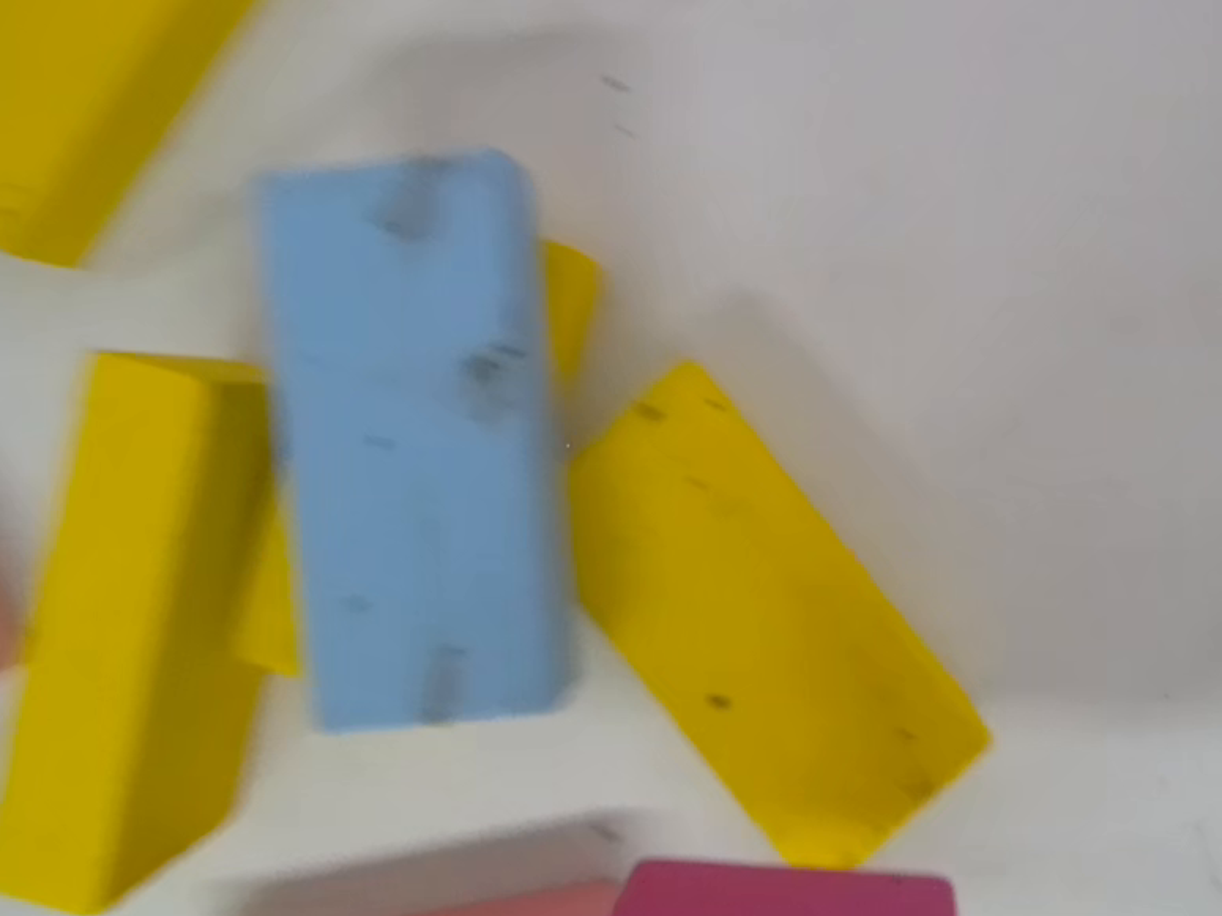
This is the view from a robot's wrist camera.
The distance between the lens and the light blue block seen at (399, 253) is 4.7 inches.
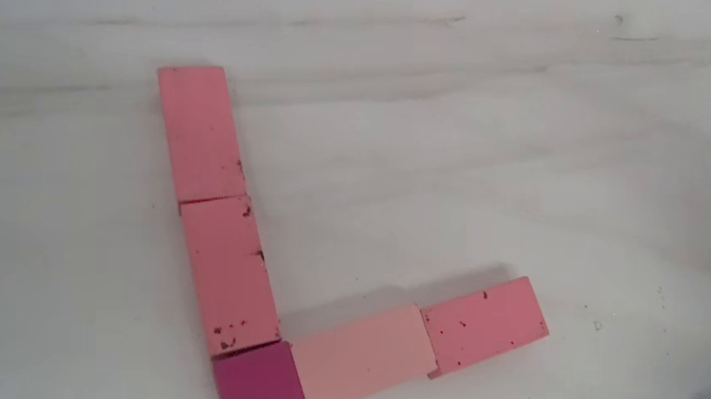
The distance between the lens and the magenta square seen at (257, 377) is 8.5 inches.
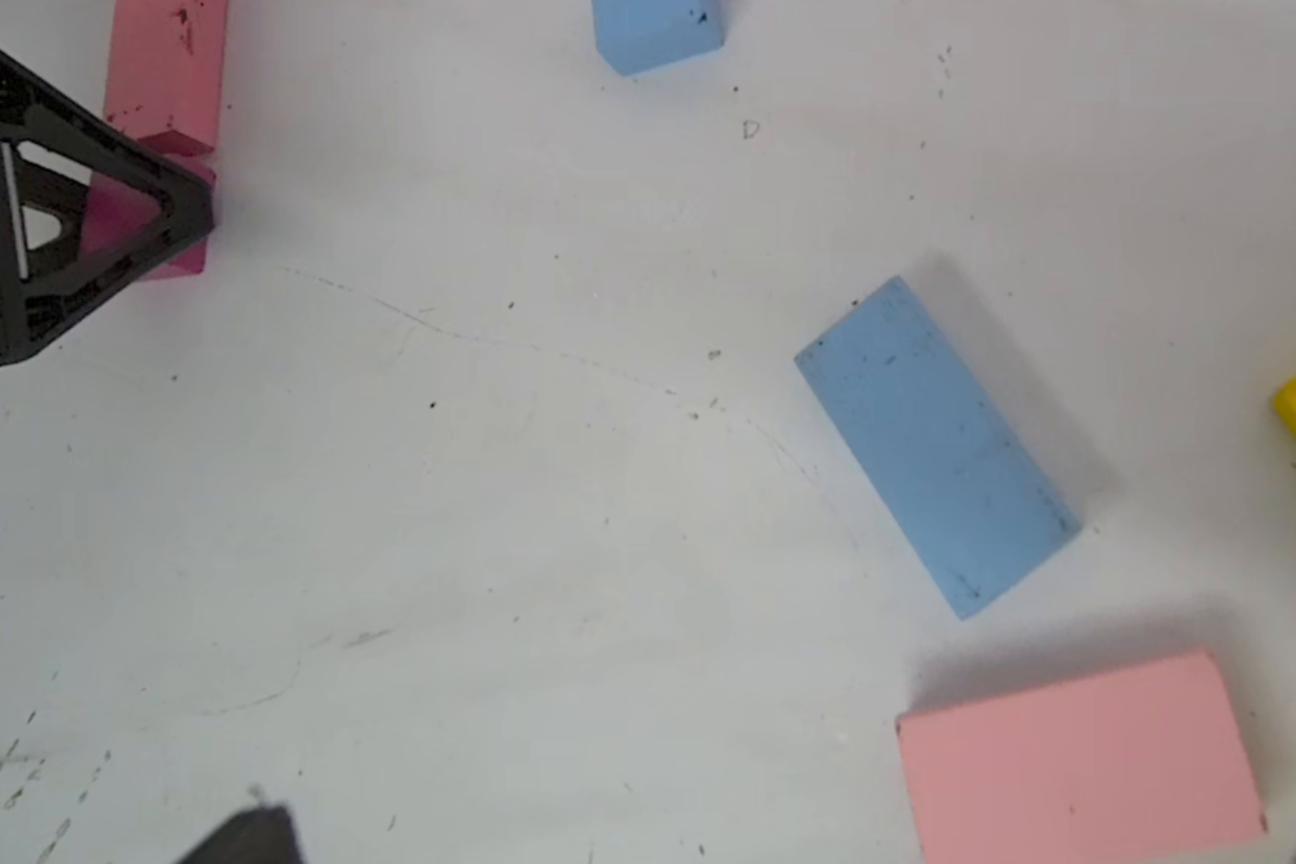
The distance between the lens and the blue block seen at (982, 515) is 7.9 inches.
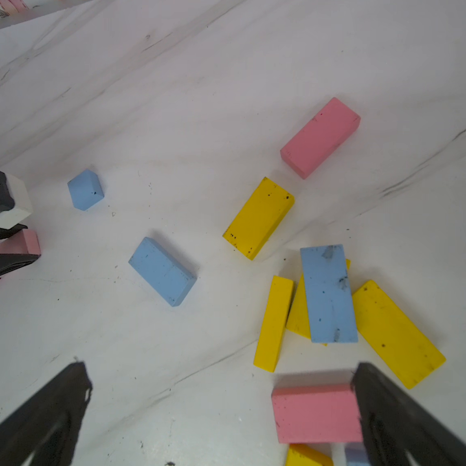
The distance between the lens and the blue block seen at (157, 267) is 9.7 inches.
